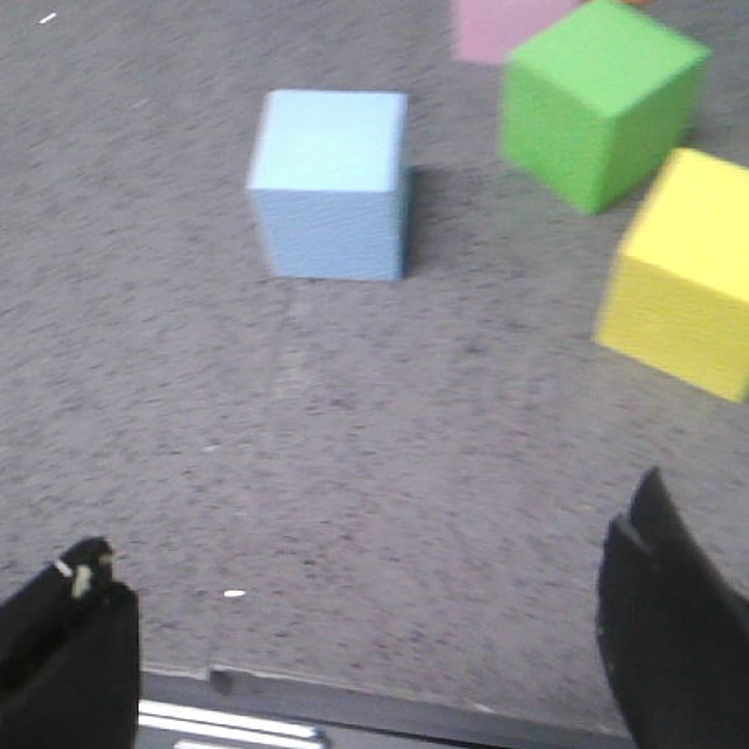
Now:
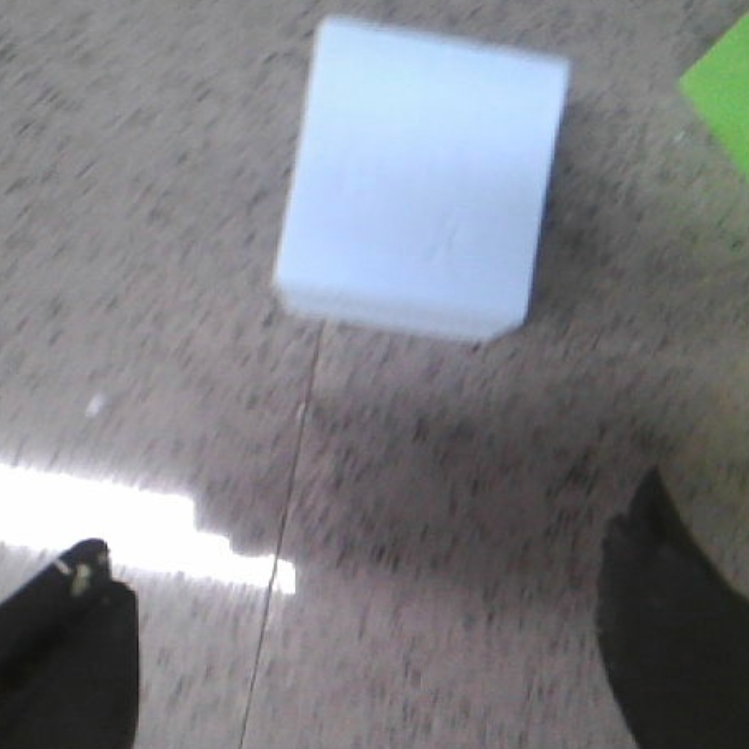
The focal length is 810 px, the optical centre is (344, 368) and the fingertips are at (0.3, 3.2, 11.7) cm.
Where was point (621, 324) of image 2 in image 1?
[489, 267]
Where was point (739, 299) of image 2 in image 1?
[563, 248]
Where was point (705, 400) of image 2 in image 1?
[552, 303]
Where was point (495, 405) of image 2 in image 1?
[411, 314]
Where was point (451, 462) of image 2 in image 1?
[383, 347]
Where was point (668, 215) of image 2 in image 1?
[507, 213]
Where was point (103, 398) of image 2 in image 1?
[155, 329]
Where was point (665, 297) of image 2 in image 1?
[514, 252]
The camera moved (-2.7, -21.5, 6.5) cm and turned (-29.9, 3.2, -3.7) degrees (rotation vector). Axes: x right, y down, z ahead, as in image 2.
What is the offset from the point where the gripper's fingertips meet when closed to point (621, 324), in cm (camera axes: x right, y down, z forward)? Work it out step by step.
Match in image 1: (489, 267)
Lens distortion: small
Corrected for the turn = (489, 267) rotated by (29.9, -3.2, 3.7) degrees = (494, -227)
Shift in y = -227 - 324 = -551 px
Pixels from centre = -227 - 368 = -595 px
Depth = (focal length * move down - pixels from centre * move ahead) / shift = (810 * (-21.5) - (-595) * 6.5) / (-551) = (-17415 - (-3867.5)) / (-551) = -13547.5 / (-551) = 24.6 cm
Right of the camera = (x - centre x) * depth / focal length = (621 - 344) * 24.6 / 810 = 8.4 cm
Down from the camera = (y - centre y) * depth / focal length = (324 - 368) * 24.6 / 810 = -1.3 cm
From the fingertips = (right, down, depth) - fingertips = (8.4, -1.3, 24.6) - (0.3, 3.2, 11.7) = (8.1, -4.5, 12.9) cm
Between the fingers? no
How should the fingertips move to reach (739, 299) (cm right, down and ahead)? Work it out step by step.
Match in image 1: (563, 248)
Lens distortion: small
Corrected for the turn = (563, 248) rotated by (29.9, -3.2, 3.7) degrees = (588, -246)
Shift in y = -246 - 299 = -545 px
Pixels from centre = -246 - 368 = -614 px
Depth = (focal length * move down - pixels from centre * move ahead) / shift = (810 * (-21.5) - (-614) * 6.5) / (-545) = (-17415 - (-3991)) / (-545) = -13424 / (-545) = 24.6 cm
Right of the camera = (x - centre x) * depth / focal length = (739 - 344) * 24.6 / 810 = 12.0 cm
Down from the camera = (y - centre y) * depth / focal length = (299 - 368) * 24.6 / 810 = -2.1 cm
From the fingertips = (right, down, depth) - fingertips = (12.0, -2.1, 24.6) - (0.3, 3.2, 11.7) = (11.7, -5.3, 12.9) cm
Between the fingers? no
